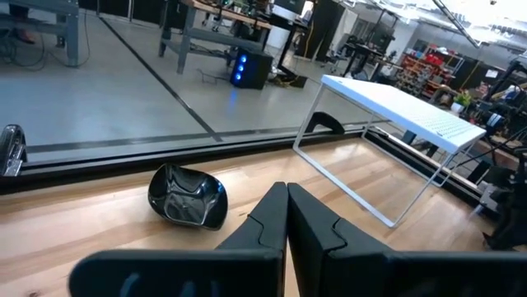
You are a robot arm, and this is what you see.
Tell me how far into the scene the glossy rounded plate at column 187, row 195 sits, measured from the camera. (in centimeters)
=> About 29.8 cm
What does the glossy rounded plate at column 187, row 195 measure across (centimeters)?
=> About 8.6 cm
